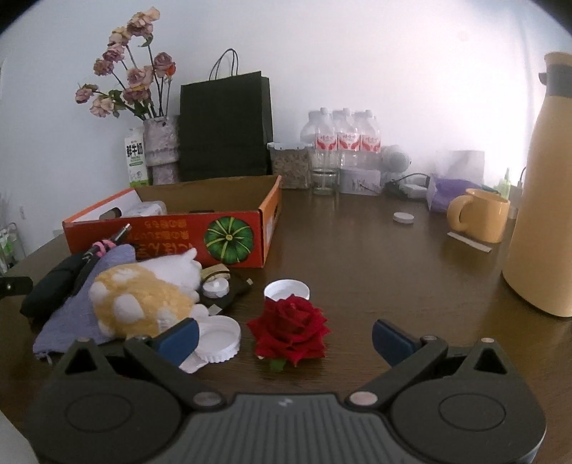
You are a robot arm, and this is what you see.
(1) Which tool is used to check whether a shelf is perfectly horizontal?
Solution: A spirit level
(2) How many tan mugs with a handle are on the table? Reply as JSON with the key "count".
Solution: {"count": 1}
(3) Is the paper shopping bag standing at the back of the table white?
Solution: No, the shopping bag is black.
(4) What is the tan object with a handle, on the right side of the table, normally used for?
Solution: Holding drinks
(5) Between the orange cardboard box at <171, 232> and the red rose at <290, 330>, what's the distance? Reply in plain English.
Solution: The Euclidean distance from the orange cardboard box at <171, 232> to the red rose at <290, 330> measures 0.201 meters.
